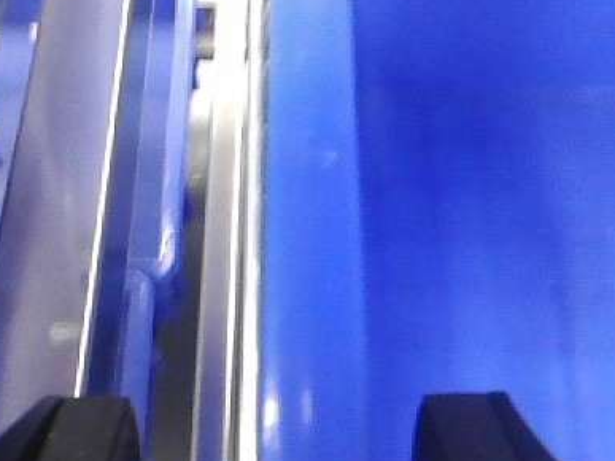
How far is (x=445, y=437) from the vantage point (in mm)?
99

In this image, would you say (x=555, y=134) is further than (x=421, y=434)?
Yes

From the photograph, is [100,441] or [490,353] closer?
[100,441]

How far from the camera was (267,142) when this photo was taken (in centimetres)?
15.8

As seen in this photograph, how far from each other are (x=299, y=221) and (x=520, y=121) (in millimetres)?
209

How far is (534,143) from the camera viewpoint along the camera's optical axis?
32.9 cm

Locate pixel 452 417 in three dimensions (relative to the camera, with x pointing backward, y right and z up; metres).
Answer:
(-0.103, 0.019, -0.024)

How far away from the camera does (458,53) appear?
0.317 meters

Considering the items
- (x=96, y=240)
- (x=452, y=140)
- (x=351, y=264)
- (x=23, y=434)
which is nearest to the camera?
(x=23, y=434)

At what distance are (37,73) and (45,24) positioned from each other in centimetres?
2.7

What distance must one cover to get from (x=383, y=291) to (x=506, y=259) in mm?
49

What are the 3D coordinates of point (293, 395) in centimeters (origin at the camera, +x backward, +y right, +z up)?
(-13.4, -0.2, -2.8)

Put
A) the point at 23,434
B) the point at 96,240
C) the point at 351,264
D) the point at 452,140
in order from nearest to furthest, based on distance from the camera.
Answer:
the point at 23,434 → the point at 351,264 → the point at 96,240 → the point at 452,140

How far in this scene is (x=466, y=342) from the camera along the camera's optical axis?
28.9 centimetres

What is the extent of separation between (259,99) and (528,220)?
0.580ft

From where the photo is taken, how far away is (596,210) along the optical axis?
318mm

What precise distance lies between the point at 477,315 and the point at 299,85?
160 millimetres

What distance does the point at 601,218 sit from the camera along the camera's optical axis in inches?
12.46

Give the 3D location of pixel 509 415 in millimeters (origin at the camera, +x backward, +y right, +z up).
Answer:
(-104, 26, -24)

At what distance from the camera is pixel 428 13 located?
293mm

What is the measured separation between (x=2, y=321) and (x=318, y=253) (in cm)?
14.6

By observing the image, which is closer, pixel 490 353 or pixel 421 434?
pixel 421 434

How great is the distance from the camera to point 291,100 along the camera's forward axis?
0.527ft
